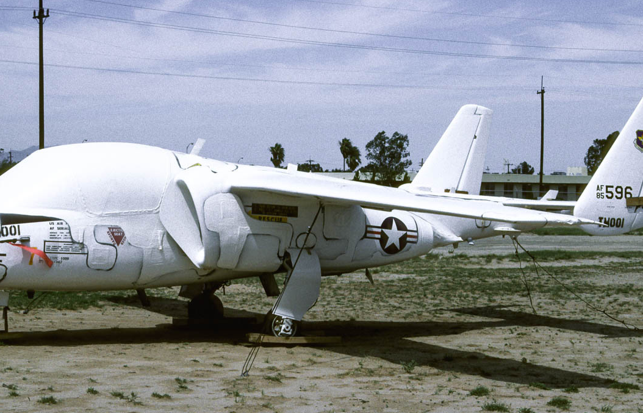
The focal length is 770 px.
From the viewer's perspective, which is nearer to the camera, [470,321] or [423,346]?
[423,346]

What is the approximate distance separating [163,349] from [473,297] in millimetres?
9427

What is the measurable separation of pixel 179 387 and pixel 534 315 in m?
9.35

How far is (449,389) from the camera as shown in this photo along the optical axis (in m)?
9.56

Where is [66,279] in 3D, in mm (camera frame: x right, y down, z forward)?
(-3840, 1095, 11417)

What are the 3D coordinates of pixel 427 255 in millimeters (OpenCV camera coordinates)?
(3971, 1851, 29299)

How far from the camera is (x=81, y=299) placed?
55.7 ft

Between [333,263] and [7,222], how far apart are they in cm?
548

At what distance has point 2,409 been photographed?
770 cm

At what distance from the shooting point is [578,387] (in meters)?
9.89

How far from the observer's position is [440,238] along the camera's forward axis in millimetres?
15176

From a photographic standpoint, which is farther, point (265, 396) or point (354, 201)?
point (354, 201)

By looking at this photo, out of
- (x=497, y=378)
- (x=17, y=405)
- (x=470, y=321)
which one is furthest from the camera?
(x=470, y=321)

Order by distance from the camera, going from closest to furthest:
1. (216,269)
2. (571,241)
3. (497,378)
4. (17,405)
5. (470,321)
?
(17,405), (497,378), (216,269), (470,321), (571,241)

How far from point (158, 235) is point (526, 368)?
18.9 feet

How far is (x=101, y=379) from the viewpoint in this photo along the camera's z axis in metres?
9.35

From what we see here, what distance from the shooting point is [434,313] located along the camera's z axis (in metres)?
16.5

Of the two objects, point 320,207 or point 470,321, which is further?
point 470,321

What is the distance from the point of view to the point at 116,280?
11.8 metres

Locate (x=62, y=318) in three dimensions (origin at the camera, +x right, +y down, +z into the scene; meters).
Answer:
(-4.94, 2.15, 14.48)

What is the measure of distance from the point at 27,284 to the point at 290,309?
161 inches

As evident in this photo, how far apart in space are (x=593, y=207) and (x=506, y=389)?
6.40 meters

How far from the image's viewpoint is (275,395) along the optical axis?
8984mm
